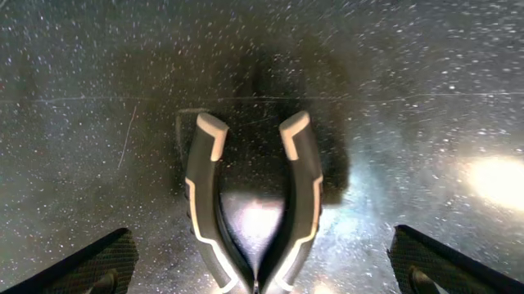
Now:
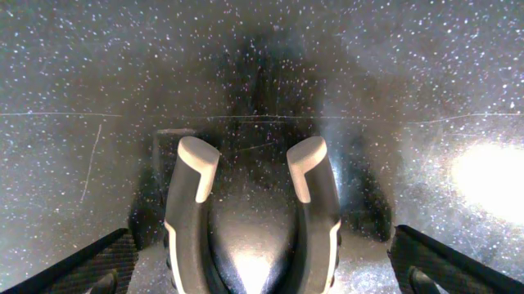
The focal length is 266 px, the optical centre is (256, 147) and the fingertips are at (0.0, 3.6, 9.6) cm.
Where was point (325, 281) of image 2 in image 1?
[311, 224]
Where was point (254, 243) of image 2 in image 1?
[255, 202]
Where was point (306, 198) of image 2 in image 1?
[294, 156]
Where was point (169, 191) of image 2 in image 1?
[190, 155]
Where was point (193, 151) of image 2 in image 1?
[209, 121]
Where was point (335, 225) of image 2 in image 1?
[317, 178]
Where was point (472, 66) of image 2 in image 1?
[419, 57]
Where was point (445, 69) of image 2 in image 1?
[399, 59]
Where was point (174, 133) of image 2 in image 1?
[192, 112]
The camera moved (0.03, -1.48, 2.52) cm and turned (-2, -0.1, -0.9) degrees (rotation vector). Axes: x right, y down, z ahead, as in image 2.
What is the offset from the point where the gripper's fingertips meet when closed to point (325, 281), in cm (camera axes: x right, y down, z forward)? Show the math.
Match in image 1: (311, 224)
Lens distortion: small
Corrected for the turn = (311, 224) rotated by (2, 0.1, 0.9) degrees = (310, 215)
Disparity in y = 215 - 281 = -66 px
Pixels from centre = 215 - 147 = 68 px
Depth = (focal length · move down - pixels from centre · move ahead) / disparity = (266 · (-1.48) - 68 · 2.52) / (-66) = (-393.68 - 171.36) / (-66) = -565.04 / (-66) = 8.6 cm
Right of the camera = (x - centre x) · depth / focal length = (325 - 256) · 8.6 / 266 = 2.2 cm
Down from the camera = (y - centre y) · depth / focal length = (281 - 147) · 8.6 / 266 = 4.3 cm
From the fingertips = (right, down, depth) - fingertips = (2.2, 4.3, 8.6) - (0.0, 3.6, 9.6) = (2.2, 0.7, -1.0) cm
Between the fingers? maybe
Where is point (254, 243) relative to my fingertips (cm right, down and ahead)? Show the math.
Match in image 1: (255, 202)
Lens distortion: small
Corrected for the turn = (255, 202) rotated by (2, 0.1, 0.9) degrees = (255, 192)
Disparity in y = 192 - 243 = -51 px
Pixels from centre = 192 - 147 = 45 px
Depth = (focal length · move down - pixels from centre · move ahead) / disparity = (266 · (-1.48) - 45 · 2.52) / (-51) = (-393.68 - 113.4) / (-51) = -507.08 / (-51) = 9.9 cm
Right of the camera = (x - centre x) · depth / focal length = (254 - 256) · 9.9 / 266 = -0.1 cm
Down from the camera = (y - centre y) · depth / focal length = (243 - 147) · 9.9 / 266 = 3.6 cm
From the fingertips = (right, down, depth) - fingertips = (-0.1, 3.6, 9.9) - (0.0, 3.6, 9.6) = (-0.1, 0.0, 0.3) cm
Between the fingers? yes
